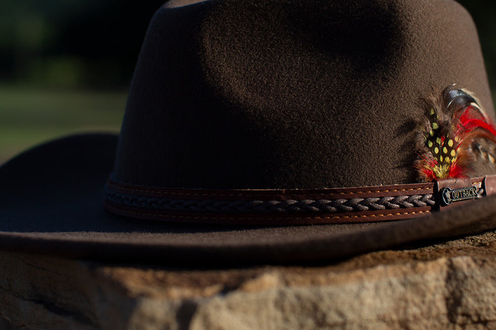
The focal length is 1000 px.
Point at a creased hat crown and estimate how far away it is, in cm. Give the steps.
Location: (291, 85)
Endpoints: (123, 122), (476, 48)
Size in the image = √((476 - 123)² + (122 - 48)²) = 361 px
True size ≈ 17.7 cm
Depth = focal length · true size / size in the image = 1000 · 17.7 / 361 = 49.0 cm
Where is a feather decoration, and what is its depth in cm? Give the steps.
Location: (457, 139)
Endpoints: (432, 99), (479, 174)
Size in the image = √((479 - 432)² + (174 - 99)²) = 89 px
True size ≈ 4.4 cm
Depth = focal length · true size / size in the image = 1000 · 4.4 / 89 = 49.4 cm
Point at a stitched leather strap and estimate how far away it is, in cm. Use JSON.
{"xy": [297, 203], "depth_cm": 46.9}
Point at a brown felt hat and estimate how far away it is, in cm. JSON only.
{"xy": [291, 137], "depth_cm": 47.5}
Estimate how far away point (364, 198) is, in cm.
46.9
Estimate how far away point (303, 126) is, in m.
0.48
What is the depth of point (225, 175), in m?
0.48
